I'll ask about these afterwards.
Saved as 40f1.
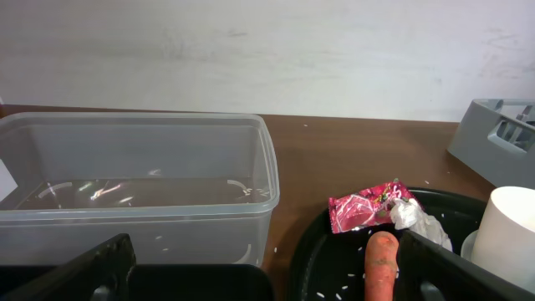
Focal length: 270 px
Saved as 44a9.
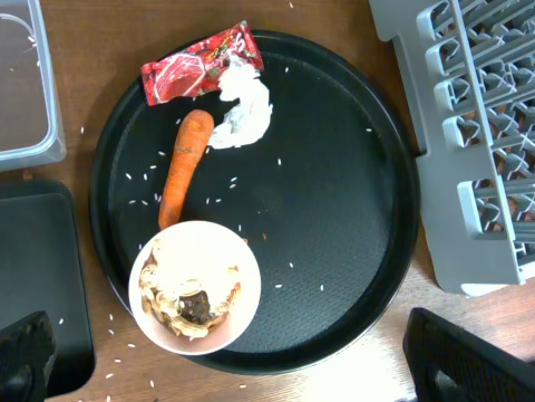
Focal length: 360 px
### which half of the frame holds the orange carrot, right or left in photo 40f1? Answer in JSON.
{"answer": "right"}

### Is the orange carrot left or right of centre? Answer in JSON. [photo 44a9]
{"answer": "left"}

